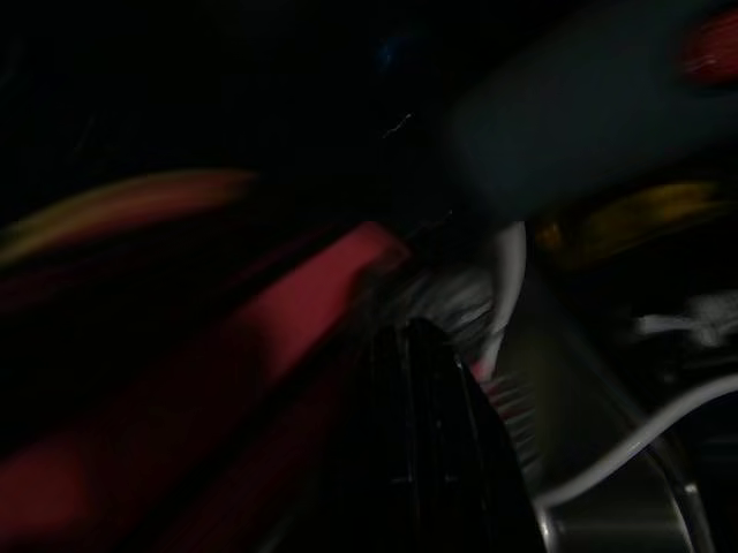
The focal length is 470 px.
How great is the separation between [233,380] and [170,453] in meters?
0.018

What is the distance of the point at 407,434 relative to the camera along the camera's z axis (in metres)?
0.073

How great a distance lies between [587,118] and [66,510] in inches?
12.11

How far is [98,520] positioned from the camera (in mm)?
87

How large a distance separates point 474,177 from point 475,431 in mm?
283

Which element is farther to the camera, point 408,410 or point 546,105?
point 546,105

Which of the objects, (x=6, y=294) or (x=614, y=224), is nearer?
(x=6, y=294)

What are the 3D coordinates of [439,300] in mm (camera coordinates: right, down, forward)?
(21, 8, 143)

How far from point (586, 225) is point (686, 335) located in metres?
0.159

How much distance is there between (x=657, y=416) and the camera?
0.332 metres

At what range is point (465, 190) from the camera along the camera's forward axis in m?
0.342

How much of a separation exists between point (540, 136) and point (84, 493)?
0.299 metres

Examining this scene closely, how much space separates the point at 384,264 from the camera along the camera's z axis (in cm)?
13.8

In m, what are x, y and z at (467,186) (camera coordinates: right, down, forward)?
(0.069, -0.065, 0.340)

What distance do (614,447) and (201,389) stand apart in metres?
0.324

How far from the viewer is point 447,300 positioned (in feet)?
0.474

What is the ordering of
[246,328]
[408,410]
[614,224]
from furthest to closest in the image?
[614,224] → [246,328] → [408,410]

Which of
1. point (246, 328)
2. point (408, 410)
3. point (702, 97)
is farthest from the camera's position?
point (702, 97)

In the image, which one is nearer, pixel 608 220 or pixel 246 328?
pixel 246 328

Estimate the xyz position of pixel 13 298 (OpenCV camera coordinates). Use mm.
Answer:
(-86, 6, 112)

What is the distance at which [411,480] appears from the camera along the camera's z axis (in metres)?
0.067

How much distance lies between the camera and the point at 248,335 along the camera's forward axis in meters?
0.106

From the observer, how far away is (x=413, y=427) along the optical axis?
74mm
